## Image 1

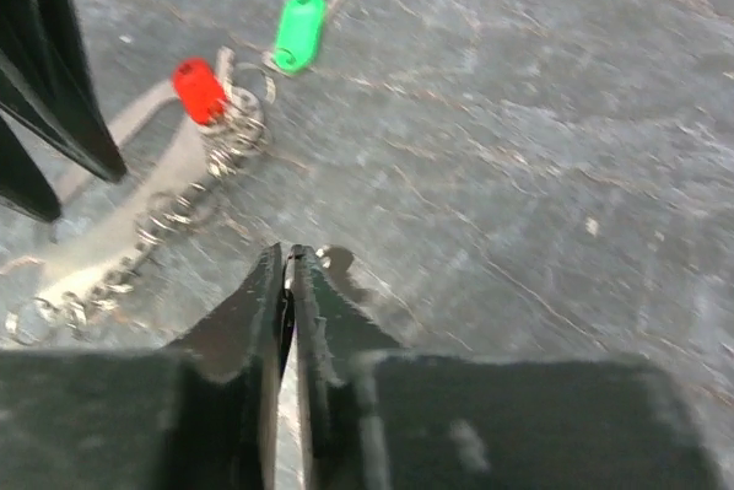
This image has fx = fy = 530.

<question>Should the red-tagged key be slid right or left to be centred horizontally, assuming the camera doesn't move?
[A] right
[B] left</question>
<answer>[A]</answer>
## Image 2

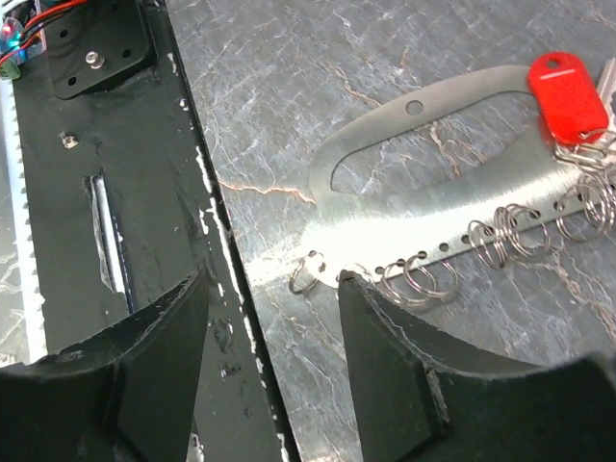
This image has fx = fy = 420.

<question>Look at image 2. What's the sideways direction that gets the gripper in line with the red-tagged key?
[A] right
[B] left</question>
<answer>[A]</answer>
